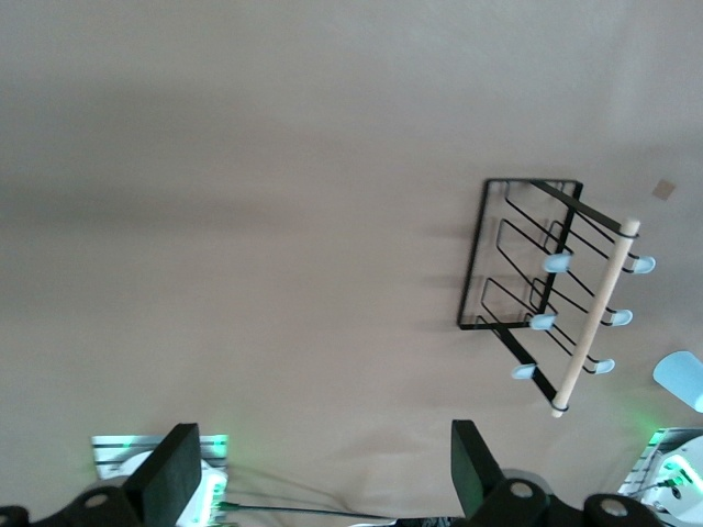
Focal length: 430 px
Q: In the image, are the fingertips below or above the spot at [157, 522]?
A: above
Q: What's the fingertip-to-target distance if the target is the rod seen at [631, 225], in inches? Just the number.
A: 13.6
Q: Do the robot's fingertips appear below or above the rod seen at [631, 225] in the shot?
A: below
